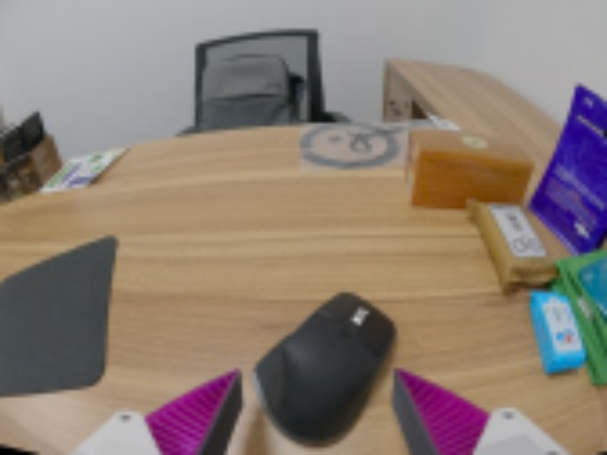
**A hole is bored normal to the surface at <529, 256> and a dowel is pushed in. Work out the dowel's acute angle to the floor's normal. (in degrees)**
Roughly 10 degrees

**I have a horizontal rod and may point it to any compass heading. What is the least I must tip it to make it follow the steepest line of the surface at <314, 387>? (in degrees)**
Roughly 29 degrees

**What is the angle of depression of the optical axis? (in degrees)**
Roughly 40 degrees

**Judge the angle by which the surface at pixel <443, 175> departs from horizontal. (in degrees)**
Roughly 88 degrees

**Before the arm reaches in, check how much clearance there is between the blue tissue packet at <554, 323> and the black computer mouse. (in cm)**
Roughly 13 cm

